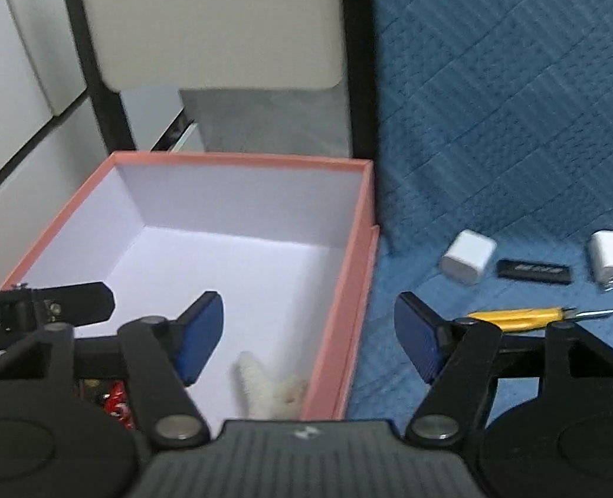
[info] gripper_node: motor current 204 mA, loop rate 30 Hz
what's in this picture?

a black two-fingered gripper is held above a white bin with a pink rim and a blue quilted surface with a few small items scattered on it.

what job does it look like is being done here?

it looks like small items are being moved between the quilted surface and the bin.

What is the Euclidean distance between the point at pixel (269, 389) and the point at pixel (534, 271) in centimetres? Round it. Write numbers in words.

Twenty-nine centimetres.

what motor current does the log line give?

the log gives a motor current of 204 mA.

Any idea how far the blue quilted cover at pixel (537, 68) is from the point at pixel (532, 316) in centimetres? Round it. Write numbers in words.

Twenty-two centimetres.

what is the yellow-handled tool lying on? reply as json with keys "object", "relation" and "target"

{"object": "yellow-handled tool", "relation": "on", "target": "blue quilted cover"}

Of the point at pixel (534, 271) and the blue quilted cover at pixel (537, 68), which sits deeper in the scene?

The point at pixel (534, 271).

